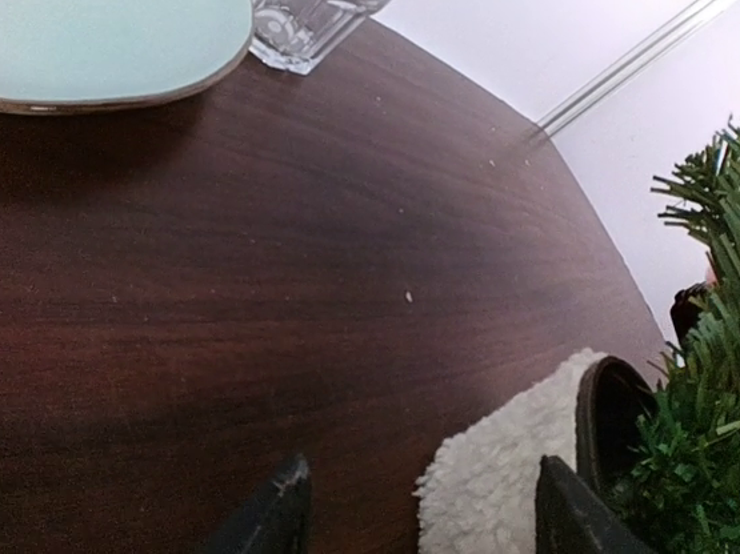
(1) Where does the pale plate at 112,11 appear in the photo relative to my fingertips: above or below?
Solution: above
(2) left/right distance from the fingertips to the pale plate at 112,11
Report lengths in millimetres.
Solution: 125 mm left
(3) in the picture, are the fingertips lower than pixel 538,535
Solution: no
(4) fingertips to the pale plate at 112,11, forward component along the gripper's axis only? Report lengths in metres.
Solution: 0.097 m
